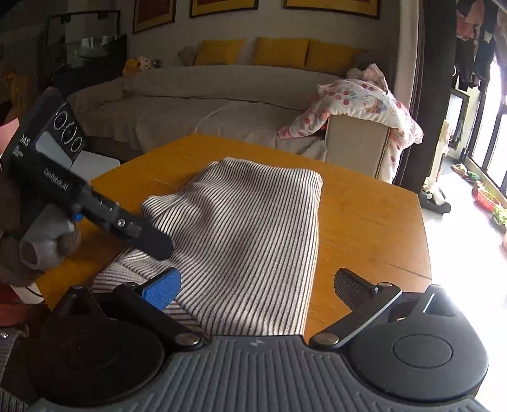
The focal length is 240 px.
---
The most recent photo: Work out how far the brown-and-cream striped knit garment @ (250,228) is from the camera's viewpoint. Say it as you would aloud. Two hundred sixty millimetres.
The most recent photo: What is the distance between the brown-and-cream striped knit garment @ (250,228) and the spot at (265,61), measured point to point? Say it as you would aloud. One thousand six hundred twenty-seven millimetres.
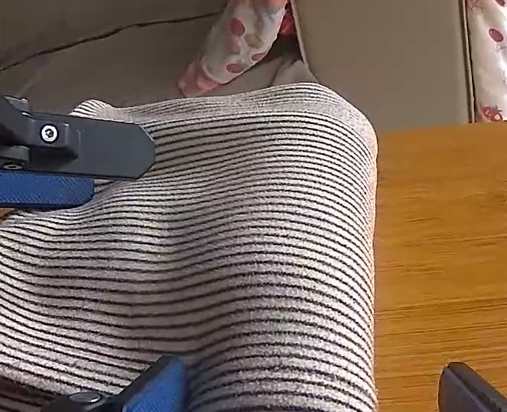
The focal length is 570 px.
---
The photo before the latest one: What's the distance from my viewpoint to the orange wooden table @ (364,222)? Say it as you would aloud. Three hundred forty-one millimetres.
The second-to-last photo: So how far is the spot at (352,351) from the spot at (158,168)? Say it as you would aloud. Four hundred fifty-seven millimetres.
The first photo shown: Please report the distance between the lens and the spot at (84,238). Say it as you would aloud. Two hundred fifty-four millimetres.
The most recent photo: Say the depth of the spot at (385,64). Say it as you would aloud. Seven hundred seventy-one millimetres.
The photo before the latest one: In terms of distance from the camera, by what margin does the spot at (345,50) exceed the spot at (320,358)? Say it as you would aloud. One thousand one hundred fifty-two millimetres.
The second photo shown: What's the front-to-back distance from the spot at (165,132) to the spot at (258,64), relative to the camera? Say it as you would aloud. Five hundred eighty-four millimetres.
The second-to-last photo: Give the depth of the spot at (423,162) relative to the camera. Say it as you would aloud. One thousand one hundred forty-seven millimetres.
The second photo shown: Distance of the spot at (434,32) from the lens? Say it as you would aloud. Seven hundred thirty-eight millimetres.
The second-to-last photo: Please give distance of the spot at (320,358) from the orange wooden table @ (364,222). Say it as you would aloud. Three hundred thirty-three millimetres.
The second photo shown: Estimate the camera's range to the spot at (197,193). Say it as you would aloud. Two hundred one millimetres.
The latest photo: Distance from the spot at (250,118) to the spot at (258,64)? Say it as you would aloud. Six hundred eleven millimetres.
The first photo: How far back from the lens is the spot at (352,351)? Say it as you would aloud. Forty-eight millimetres.
